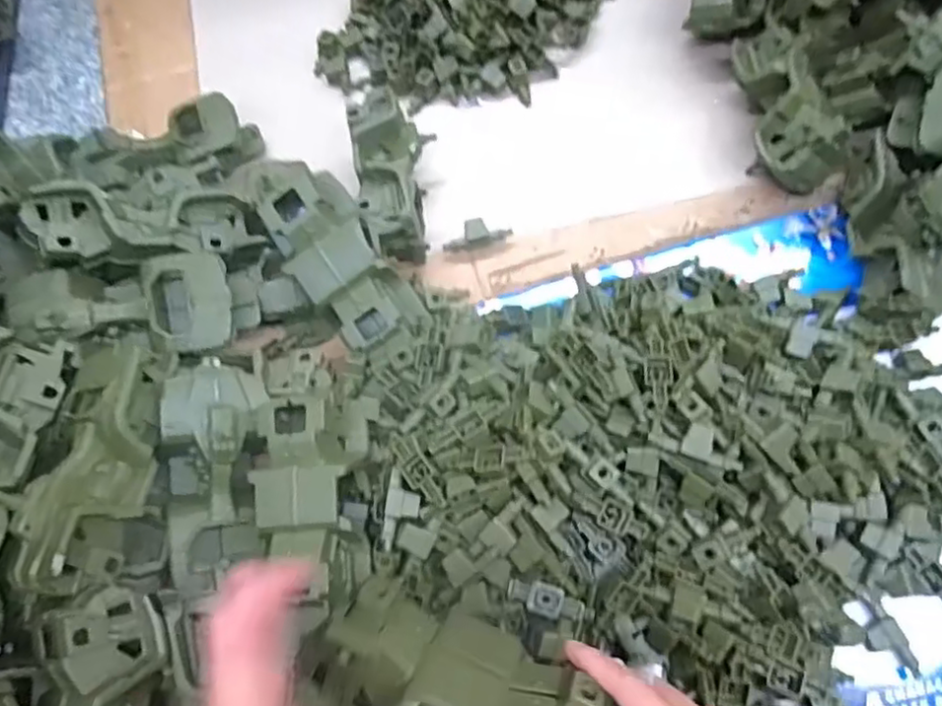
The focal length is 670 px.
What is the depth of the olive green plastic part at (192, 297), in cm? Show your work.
Opposite edges: (186, 253), (186, 354)
Actual span: about 8.3 cm
Span in pixels = 354 - 253 = 101 px
Depth = focal length * actual span / span in pixels = 670 * 8.3 / 101 = 55.1 cm
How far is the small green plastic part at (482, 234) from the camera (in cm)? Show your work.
Opposite edges: (442, 248), (512, 229)
Actual span: about 7.1 cm
Span in pixels = sqrt((512 - 442)^2 + (248 - 229)^2) = 73 px
Depth = focal length * actual span / span in pixels = 670 * 7.1 / 73 = 65.2 cm
